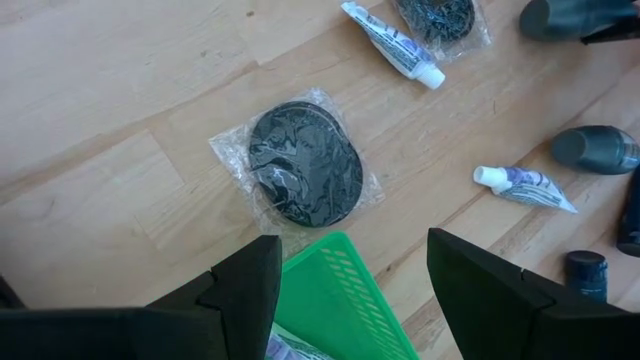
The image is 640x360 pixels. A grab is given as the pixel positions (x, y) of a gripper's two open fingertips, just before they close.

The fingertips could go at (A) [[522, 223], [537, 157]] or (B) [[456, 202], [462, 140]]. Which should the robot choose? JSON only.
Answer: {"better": "A", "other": "misses"}

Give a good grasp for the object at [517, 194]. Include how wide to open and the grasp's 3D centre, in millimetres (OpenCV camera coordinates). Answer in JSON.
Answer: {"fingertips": [[517, 213], [526, 161]], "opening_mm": 49, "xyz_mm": [185, 3, 299]}

